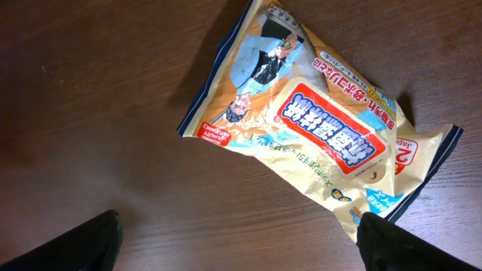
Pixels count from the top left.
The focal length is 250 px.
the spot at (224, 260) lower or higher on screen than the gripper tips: lower
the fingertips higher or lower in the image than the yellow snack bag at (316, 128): lower
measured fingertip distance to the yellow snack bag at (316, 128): 11.5 cm
